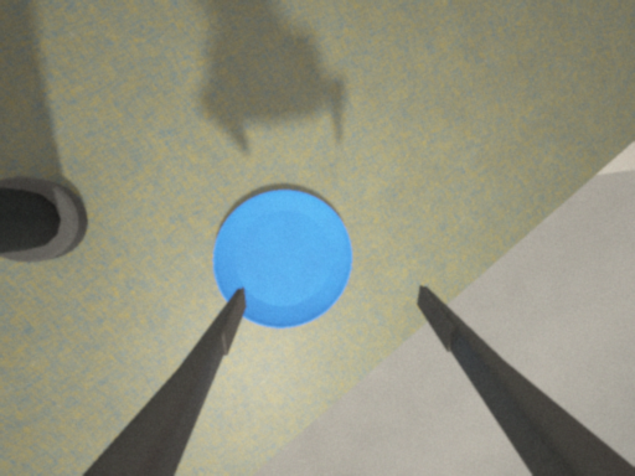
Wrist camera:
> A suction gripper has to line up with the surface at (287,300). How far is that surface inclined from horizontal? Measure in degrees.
2
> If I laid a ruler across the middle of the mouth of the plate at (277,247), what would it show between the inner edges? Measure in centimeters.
18
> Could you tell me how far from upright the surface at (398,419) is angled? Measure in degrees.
0
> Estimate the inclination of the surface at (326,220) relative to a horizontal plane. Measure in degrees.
27
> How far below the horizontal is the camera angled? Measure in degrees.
76
